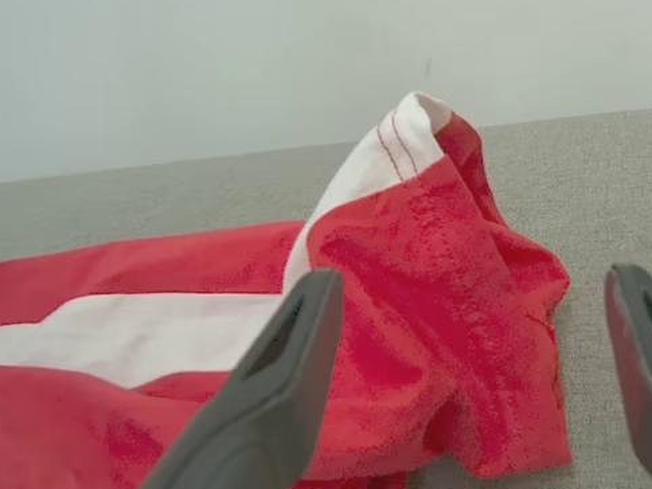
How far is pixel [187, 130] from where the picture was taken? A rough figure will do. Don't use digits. seventy-four centimetres
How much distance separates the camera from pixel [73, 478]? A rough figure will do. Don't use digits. twenty centimetres
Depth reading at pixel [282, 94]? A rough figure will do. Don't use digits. sixty-nine centimetres
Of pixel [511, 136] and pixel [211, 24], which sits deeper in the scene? pixel [211, 24]
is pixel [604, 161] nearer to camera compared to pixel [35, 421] nope
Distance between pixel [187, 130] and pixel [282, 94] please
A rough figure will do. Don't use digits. twelve centimetres
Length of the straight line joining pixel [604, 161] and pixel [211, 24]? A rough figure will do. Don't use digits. forty-five centimetres
